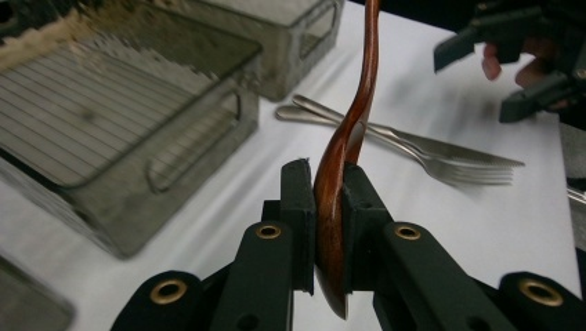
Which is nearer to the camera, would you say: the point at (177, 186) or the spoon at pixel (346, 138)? spoon at pixel (346, 138)
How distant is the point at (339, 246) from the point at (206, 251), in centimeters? 13.6
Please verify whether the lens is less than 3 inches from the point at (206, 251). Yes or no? no
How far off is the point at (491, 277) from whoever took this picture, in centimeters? 20.1
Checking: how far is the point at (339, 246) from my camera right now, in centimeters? 8.0
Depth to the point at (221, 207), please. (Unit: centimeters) 21.4
